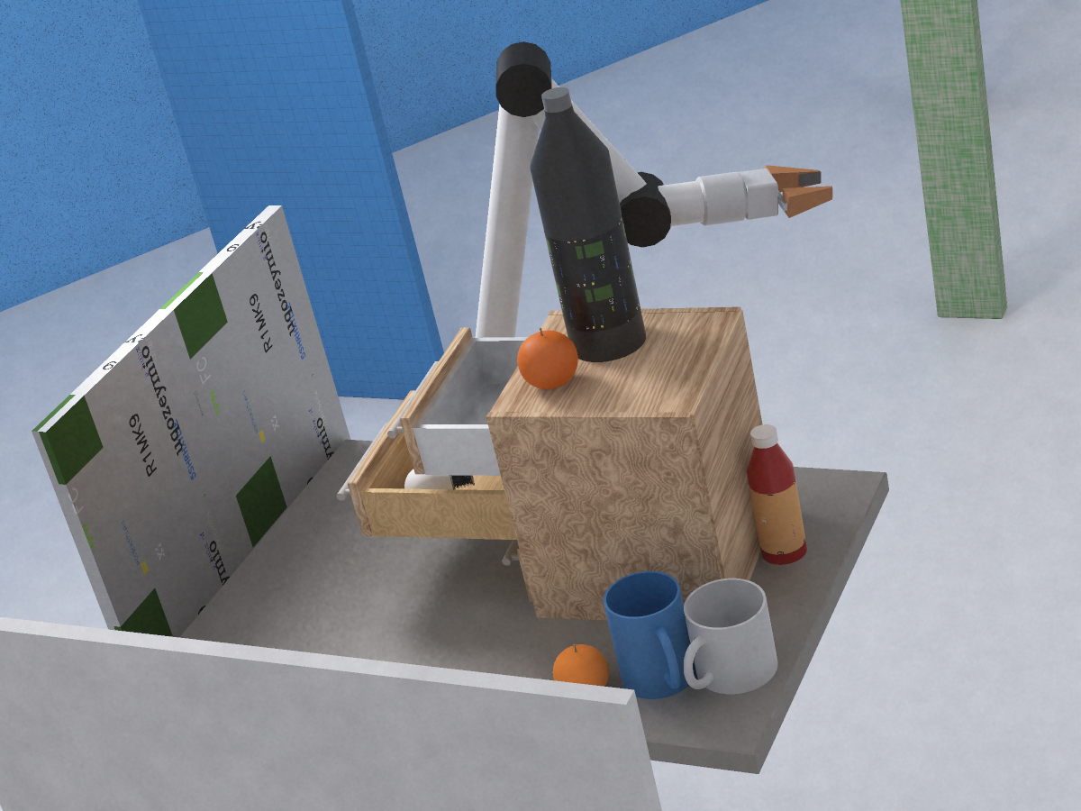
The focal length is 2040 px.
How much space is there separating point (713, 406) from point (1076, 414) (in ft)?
5.773

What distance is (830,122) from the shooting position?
5.136 meters

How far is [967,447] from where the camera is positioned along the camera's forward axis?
378.2cm

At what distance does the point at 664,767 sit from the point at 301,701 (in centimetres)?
134.7

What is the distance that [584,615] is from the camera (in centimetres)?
237.0

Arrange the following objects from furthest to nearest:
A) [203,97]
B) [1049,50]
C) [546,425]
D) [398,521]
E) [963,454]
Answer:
[1049,50], [203,97], [963,454], [398,521], [546,425]

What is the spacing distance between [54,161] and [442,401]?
2.992 m

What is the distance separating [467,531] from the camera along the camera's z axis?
237.9 centimetres

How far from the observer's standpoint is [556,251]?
2253mm

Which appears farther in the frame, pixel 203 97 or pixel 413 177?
pixel 413 177

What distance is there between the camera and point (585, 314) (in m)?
2.278

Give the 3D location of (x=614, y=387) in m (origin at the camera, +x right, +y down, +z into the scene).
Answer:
(0.082, -0.019, 2.253)

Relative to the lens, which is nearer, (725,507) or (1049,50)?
(725,507)

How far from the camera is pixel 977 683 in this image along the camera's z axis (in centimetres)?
321.7

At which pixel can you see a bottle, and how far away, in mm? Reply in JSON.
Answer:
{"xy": [775, 499], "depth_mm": 2339}

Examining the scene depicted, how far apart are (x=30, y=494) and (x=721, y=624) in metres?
2.446

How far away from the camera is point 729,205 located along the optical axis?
2.413 m

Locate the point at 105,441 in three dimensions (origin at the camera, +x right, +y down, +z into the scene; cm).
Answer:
(-50.2, 4.1, 236.1)
